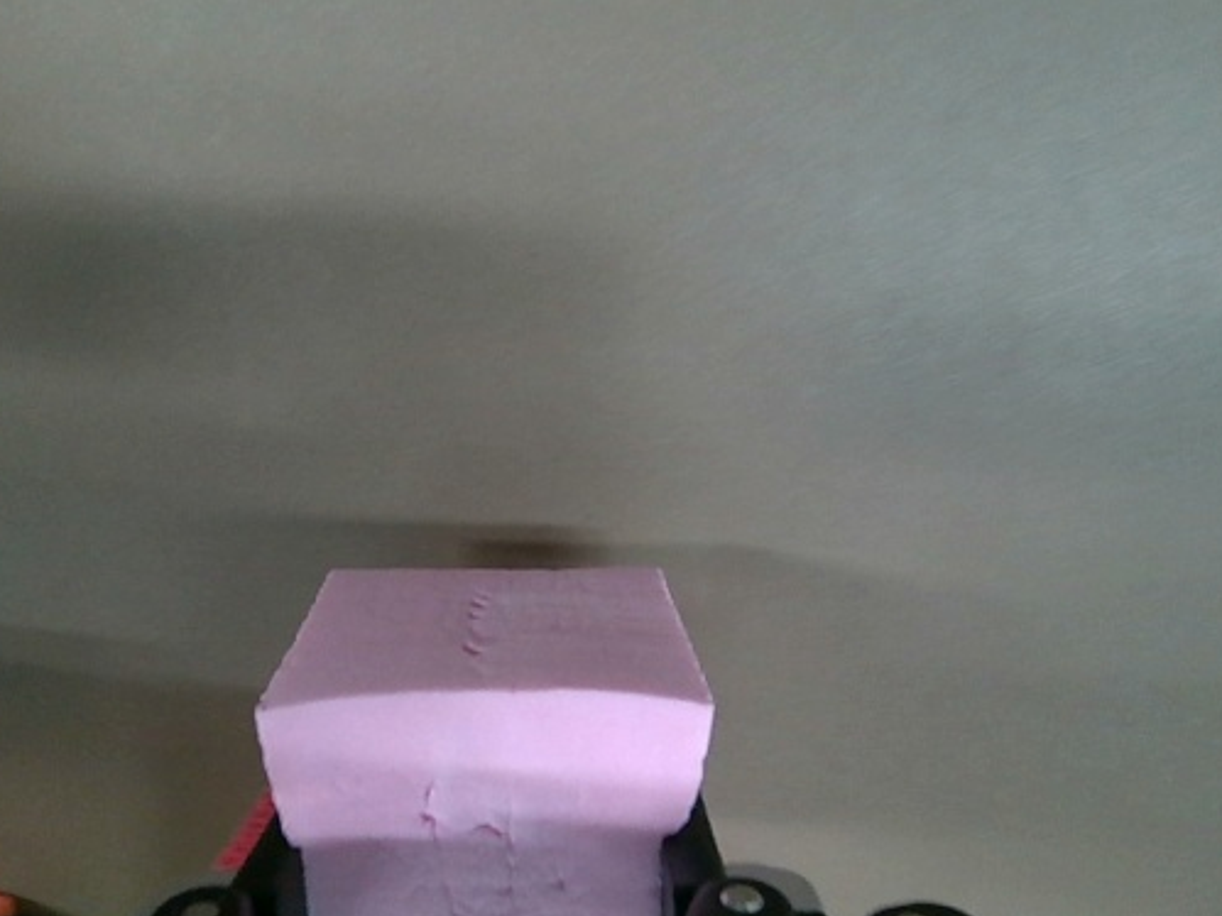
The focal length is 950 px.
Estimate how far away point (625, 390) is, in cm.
21.1
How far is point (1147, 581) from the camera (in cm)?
21.1
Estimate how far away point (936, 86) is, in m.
0.193
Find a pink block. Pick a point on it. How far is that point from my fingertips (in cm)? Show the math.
Where the fingertips would meet: at (494, 814), depth: about 16.4 cm
Pink block: at (483, 735), depth: about 12.8 cm
Ahead = object depth - fingertip depth = 12.8 - 16.4 = -3.6 cm
Right of the fingertips: about 0.1 cm
Down from the fingertips: about -2.4 cm
Straight-line distance = sqrt(ahead^2 + right^2 + down^2) = sqrt((-3.6)^2 + 0.1^2 + (-2.4)^2) = 4.3 cm
